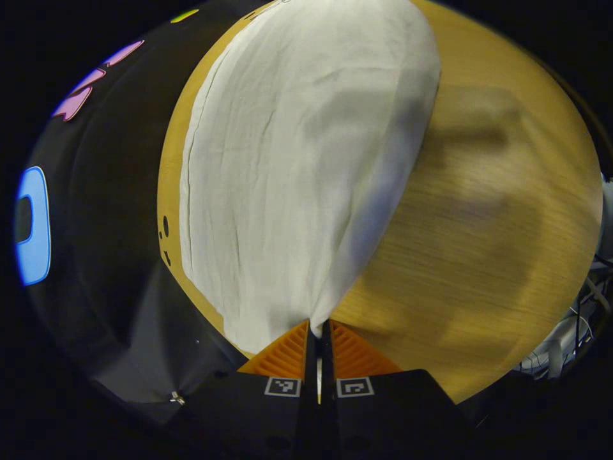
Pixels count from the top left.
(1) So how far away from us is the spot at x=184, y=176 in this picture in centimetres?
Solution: 27.8
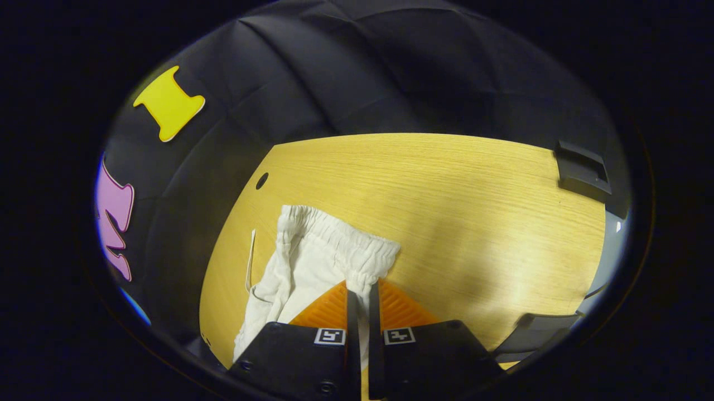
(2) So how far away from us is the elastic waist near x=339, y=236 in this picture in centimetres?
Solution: 17.7
